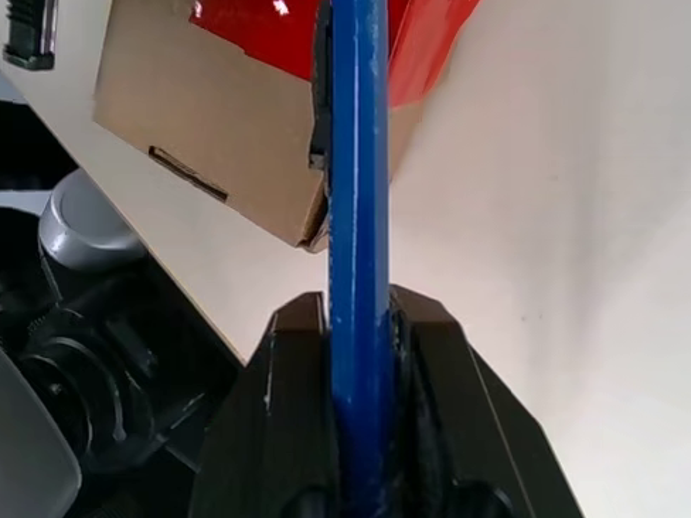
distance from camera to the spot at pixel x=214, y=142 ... 16.9 cm
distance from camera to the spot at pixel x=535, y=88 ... 19.2 cm
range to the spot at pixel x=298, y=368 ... 7.2 cm
